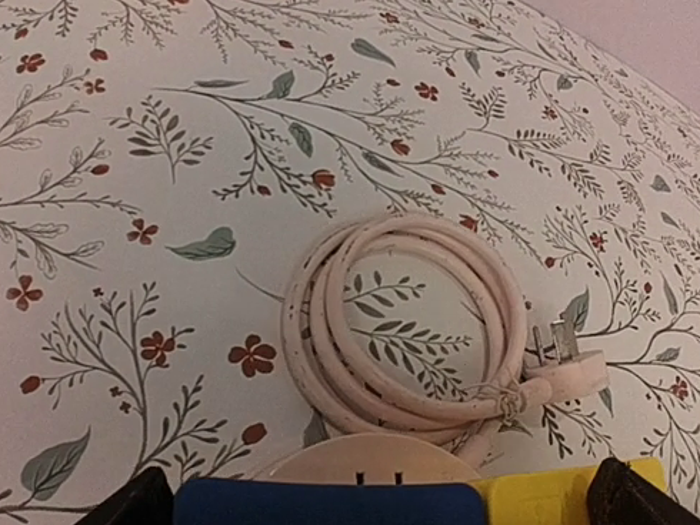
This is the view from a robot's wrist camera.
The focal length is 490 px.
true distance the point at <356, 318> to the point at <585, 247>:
16 centimetres
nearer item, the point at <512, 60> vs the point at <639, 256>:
the point at <639, 256>
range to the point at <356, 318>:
20 centimetres
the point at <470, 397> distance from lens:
20 centimetres
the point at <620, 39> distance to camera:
43 centimetres
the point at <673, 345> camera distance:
25 centimetres
